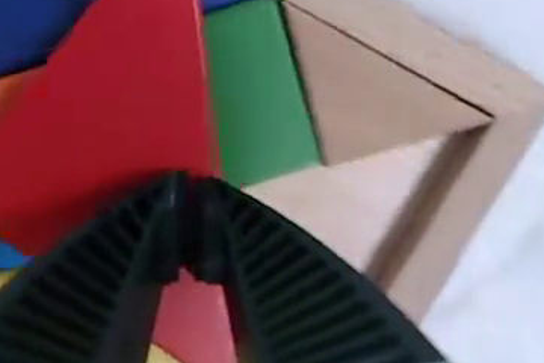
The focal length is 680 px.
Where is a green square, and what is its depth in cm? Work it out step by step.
Location: (265, 124)
Endpoints: (231, 6), (274, 176)
Span in the image = sqrt((274 - 231)^2 + (176 - 6)^2) = 175 px
Physical span: about 3.5 cm
Distance = focal length * physical span / span in the image = 680 * 3.5 / 175 = 13.6 cm
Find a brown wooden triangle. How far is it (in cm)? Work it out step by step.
Location: (372, 106)
Endpoints: (328, 164), (388, 59)
Span in the image = sqrt((388 - 328)^2 + (164 - 59)^2) = 121 px
Physical span: about 2.4 cm
Distance = focal length * physical span / span in the image = 680 * 2.4 / 121 = 13.5 cm
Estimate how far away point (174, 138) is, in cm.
12.9
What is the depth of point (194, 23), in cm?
12.5
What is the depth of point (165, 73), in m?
0.13
